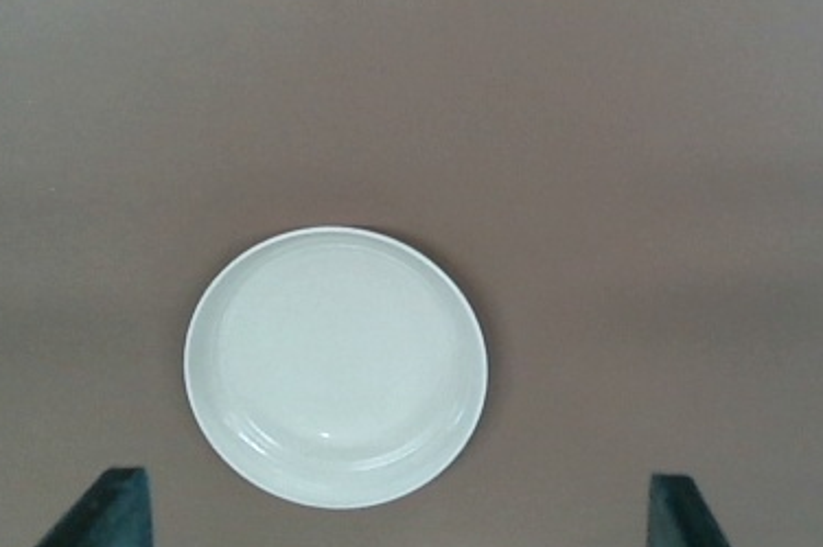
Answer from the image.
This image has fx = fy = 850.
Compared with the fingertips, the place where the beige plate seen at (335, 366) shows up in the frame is higher.
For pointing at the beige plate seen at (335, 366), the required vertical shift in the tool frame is down.
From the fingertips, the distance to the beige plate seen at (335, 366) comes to 42 cm.
